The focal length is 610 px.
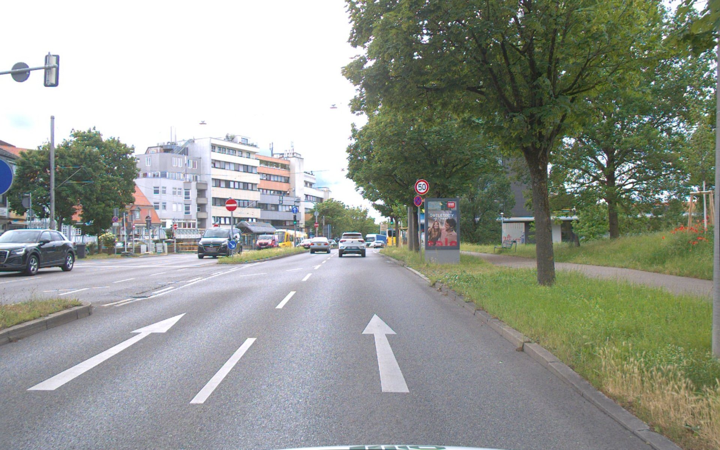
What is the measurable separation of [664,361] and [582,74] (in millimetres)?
7176

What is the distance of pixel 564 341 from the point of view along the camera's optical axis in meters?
7.06

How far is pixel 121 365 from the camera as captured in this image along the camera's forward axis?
656 centimetres

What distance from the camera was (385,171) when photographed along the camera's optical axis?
33.0 m

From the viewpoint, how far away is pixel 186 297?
1290 centimetres

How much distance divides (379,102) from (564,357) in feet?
30.1

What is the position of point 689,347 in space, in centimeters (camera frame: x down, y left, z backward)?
(124, -333, -624)

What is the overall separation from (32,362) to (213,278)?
1157cm

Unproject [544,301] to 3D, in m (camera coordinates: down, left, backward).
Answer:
(1.18, -2.76, -9.35)

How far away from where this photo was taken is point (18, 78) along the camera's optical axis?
18558mm

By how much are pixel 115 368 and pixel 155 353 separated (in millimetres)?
738

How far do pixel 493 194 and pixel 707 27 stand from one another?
68.1 m

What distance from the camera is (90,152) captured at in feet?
174

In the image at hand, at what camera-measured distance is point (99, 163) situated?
53.4 meters

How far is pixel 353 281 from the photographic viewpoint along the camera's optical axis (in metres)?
17.1

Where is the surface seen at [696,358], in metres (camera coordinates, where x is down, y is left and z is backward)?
(1.16, -2.94, -5.38)

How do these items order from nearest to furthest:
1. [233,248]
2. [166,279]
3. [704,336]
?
1. [704,336]
2. [166,279]
3. [233,248]

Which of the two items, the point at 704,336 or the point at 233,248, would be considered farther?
the point at 233,248

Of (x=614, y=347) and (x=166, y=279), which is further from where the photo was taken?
(x=166, y=279)

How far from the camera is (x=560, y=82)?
41.7 feet

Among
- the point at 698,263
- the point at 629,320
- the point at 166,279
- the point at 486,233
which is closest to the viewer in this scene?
the point at 629,320

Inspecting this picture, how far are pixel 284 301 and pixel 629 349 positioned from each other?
290 inches

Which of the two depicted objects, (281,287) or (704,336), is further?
(281,287)
